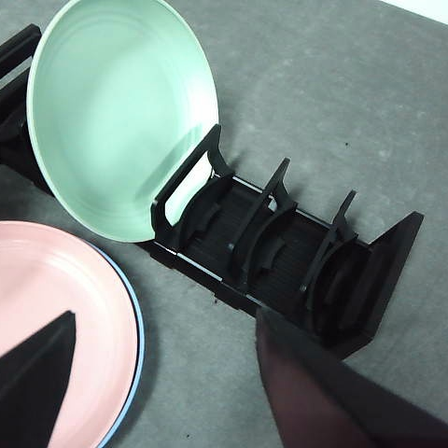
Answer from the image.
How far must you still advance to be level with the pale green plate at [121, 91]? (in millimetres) Approx. 273mm.
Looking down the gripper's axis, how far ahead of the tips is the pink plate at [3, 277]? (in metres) I'd say 0.216m.
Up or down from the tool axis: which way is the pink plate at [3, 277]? To aim directly at the pink plate at [3, 277], the end effector must shift, in its own frame, down.
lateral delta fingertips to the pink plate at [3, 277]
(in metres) Approximately 0.139m to the left.
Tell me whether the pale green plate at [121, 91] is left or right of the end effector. Left, judging by the image.
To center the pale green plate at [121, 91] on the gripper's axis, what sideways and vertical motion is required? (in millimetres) Move the gripper 37mm to the left and 47mm up.
